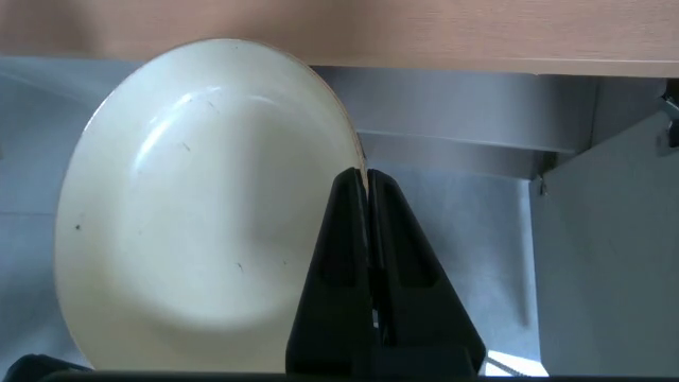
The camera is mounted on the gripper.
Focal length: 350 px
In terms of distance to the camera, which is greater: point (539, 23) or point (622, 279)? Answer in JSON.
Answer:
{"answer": "point (622, 279)"}
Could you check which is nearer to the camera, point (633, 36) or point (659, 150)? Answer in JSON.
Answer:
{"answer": "point (633, 36)"}
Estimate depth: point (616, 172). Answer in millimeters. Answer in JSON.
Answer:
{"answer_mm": 366}
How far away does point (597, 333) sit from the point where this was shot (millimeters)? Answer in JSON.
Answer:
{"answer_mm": 414}
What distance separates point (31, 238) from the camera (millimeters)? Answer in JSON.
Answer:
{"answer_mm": 520}
